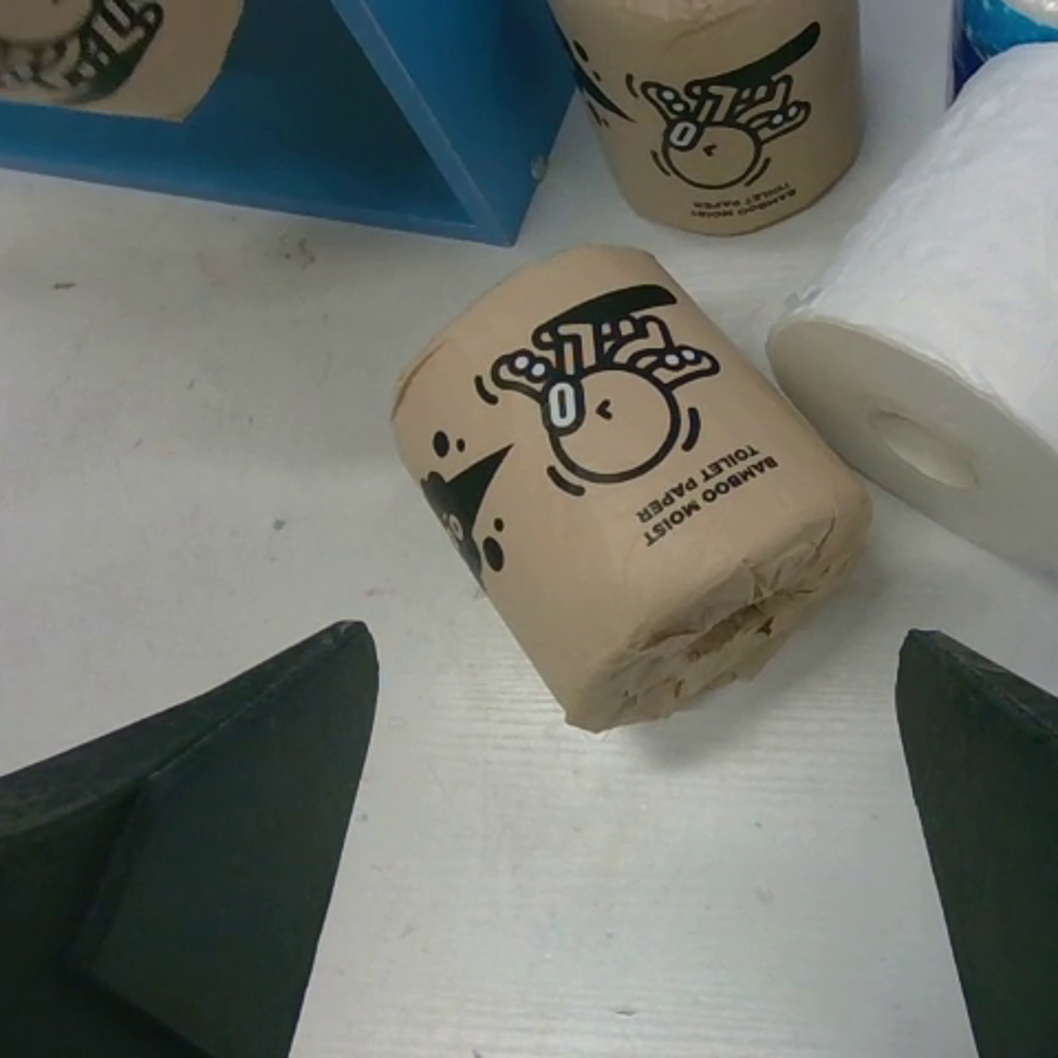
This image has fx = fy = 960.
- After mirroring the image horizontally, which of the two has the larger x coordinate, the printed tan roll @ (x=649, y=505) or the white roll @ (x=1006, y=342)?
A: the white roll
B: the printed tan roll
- B
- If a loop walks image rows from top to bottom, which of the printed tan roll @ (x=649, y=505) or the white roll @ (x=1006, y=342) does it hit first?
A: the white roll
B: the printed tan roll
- A
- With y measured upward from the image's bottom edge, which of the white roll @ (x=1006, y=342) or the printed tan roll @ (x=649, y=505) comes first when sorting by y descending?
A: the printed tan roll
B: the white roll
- B
